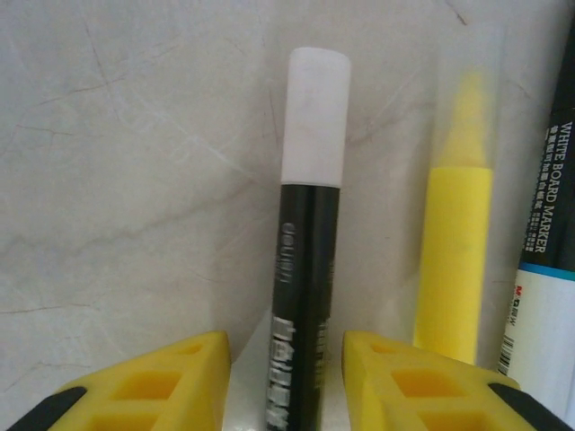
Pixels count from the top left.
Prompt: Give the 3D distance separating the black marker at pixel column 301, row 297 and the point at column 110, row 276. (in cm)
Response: About 5.0 centimetres.

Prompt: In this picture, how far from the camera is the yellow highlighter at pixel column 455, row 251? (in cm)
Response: About 8.7 centimetres.

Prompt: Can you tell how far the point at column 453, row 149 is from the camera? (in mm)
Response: About 97 millimetres.

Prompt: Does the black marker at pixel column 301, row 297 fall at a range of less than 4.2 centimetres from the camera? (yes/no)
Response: No.

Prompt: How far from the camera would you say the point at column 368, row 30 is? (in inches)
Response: About 3.8 inches.

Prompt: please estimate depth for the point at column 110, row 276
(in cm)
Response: About 9.1 centimetres.

